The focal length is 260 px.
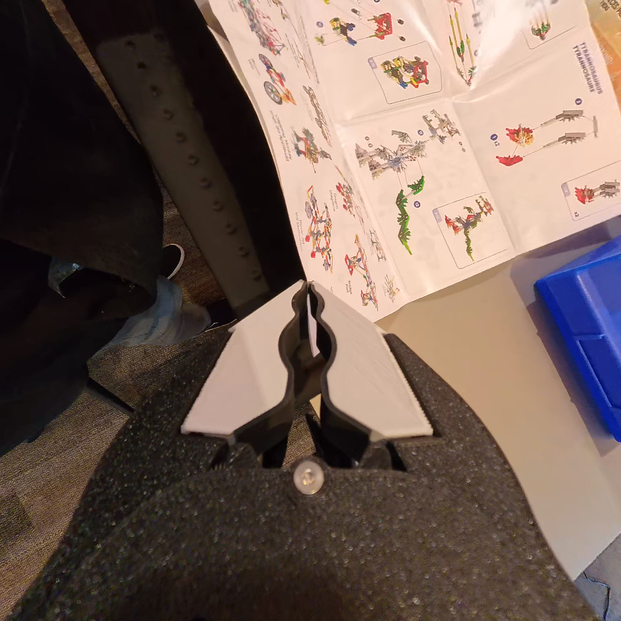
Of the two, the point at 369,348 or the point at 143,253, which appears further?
the point at 143,253

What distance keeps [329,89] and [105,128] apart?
8.03 inches

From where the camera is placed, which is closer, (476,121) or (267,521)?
(267,521)

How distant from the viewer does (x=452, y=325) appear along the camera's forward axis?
0.850ft

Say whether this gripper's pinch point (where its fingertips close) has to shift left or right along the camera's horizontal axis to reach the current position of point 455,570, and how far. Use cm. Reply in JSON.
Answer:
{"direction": "right", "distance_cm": 2.2}

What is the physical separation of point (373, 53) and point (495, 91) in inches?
5.69

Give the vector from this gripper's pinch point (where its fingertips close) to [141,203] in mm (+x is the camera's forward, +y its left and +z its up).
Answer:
(81, 152, 81)

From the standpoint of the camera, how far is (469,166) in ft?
0.906

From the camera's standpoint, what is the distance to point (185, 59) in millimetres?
221

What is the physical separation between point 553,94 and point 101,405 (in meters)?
1.480

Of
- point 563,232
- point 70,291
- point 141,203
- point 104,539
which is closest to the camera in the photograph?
point 104,539

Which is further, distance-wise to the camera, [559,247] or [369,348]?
[559,247]

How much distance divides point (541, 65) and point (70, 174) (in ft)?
1.497

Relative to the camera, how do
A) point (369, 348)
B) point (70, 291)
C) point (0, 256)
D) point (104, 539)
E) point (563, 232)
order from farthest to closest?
1. point (563, 232)
2. point (70, 291)
3. point (0, 256)
4. point (369, 348)
5. point (104, 539)

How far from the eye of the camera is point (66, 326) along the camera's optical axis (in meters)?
0.215

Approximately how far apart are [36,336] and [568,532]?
50.7 centimetres

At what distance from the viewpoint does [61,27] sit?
2.528ft

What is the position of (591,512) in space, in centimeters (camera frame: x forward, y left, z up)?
(26.3, -28.3, -20.4)

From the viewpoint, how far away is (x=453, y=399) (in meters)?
0.072

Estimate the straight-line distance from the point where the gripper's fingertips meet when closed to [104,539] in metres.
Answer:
0.126

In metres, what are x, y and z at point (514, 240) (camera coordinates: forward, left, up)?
(0.280, -0.219, 0.075)

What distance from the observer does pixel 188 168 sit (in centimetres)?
21.3

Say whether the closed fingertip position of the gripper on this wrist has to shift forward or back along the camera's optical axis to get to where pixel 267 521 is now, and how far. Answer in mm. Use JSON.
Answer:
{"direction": "back", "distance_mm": 107}

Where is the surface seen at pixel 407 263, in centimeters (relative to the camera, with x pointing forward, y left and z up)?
(25.2, -9.4, 4.6)

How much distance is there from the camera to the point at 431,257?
257mm

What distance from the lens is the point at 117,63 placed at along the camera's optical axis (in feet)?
0.692

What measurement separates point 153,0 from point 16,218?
0.745ft
